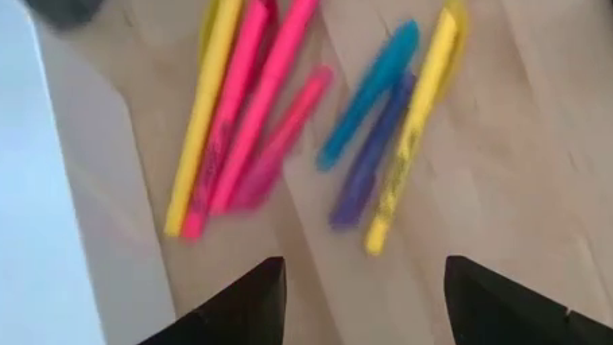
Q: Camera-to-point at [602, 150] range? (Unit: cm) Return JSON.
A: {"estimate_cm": 22.3}
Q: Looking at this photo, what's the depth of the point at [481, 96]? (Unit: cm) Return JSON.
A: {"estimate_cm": 22.8}
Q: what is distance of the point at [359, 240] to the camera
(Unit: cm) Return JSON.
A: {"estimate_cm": 22.4}
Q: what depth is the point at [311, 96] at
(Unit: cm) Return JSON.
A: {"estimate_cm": 22.6}
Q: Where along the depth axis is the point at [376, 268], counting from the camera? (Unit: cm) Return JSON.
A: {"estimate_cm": 22.2}
